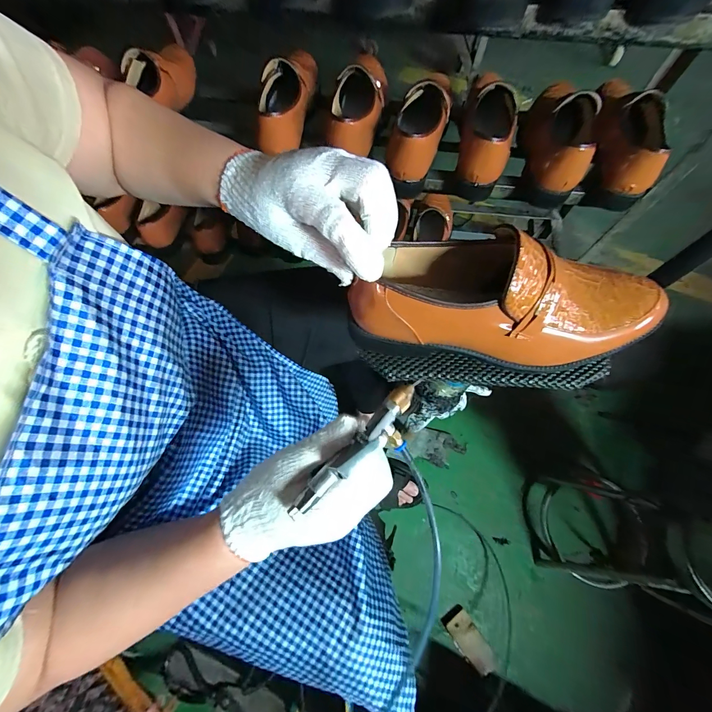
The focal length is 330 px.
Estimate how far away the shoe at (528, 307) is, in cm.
28.5
